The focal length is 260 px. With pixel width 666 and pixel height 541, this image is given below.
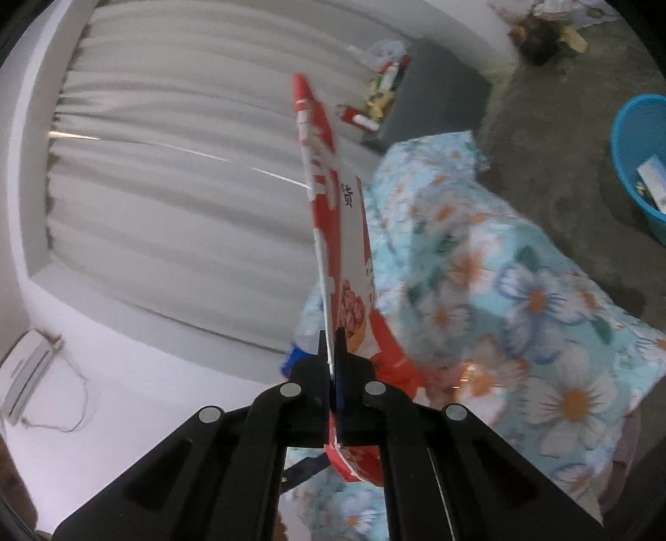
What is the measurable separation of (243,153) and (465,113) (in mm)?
992

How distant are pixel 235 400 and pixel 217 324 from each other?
0.48 meters

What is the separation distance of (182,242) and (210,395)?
2.943 feet

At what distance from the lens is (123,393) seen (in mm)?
1146

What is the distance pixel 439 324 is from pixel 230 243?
1.25m

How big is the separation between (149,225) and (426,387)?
1494mm

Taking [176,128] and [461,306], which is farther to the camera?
[176,128]

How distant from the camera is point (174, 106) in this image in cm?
90.1

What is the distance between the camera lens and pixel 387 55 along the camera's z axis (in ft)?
2.86

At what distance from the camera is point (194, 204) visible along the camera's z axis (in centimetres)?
116.6

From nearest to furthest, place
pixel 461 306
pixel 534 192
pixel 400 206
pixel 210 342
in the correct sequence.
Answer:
pixel 461 306 → pixel 400 206 → pixel 534 192 → pixel 210 342

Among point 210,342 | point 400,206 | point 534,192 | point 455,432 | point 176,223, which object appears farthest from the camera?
point 210,342

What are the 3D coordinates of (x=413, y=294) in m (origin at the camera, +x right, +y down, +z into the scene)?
(0.087, 0.026, 0.271)

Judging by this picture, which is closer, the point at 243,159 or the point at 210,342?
the point at 243,159

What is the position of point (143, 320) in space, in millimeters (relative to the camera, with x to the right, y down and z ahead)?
(-1181, 309, 1299)

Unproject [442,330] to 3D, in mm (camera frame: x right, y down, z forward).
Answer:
(96, 52, 211)

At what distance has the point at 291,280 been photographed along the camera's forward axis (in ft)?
4.65

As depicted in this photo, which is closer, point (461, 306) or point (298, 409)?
point (298, 409)

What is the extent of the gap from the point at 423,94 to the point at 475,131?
287 mm

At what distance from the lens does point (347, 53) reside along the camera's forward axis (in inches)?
37.78

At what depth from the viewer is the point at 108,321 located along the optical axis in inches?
44.63

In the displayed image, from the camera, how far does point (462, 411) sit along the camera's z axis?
0.06m

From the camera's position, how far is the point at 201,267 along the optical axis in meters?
1.32
